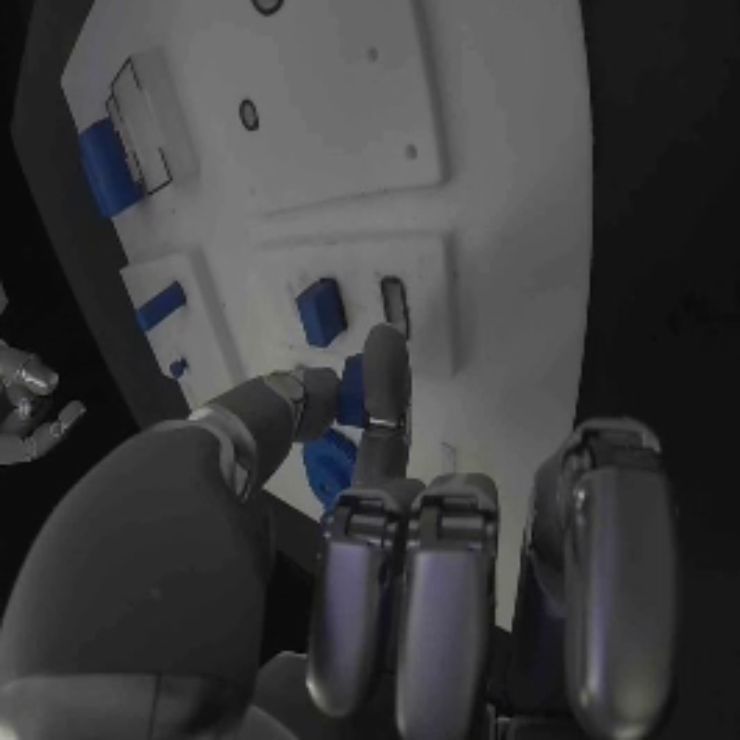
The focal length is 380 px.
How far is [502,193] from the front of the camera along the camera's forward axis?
12.6 cm

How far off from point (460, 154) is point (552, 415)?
89mm

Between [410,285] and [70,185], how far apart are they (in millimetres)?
408

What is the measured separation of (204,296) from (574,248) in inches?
8.74

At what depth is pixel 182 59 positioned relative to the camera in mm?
165

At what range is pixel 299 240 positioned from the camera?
18.5 centimetres

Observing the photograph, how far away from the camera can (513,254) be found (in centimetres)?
13.3

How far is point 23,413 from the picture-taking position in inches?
9.40

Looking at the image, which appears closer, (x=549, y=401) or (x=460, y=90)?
(x=460, y=90)

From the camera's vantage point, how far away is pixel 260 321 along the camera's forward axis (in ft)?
0.78

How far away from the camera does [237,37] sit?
0.459 feet

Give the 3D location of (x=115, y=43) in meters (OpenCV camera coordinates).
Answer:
(-0.158, -0.188, 0.185)

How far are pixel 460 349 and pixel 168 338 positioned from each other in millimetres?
260

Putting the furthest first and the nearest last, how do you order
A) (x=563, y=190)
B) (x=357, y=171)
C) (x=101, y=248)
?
(x=101, y=248) → (x=357, y=171) → (x=563, y=190)

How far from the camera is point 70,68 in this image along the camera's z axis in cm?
22.3

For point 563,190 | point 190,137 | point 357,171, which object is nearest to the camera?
point 563,190

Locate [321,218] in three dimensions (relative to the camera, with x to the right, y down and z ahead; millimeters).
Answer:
(-22, -58, 174)

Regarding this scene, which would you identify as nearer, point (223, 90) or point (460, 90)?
point (460, 90)

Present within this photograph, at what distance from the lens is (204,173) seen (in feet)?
0.66

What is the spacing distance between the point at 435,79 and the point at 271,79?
0.232 feet

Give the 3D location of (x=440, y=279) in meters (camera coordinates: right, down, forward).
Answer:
(0.028, -0.028, 0.146)

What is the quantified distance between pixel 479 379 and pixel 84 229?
0.44m

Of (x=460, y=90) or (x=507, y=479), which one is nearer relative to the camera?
(x=460, y=90)
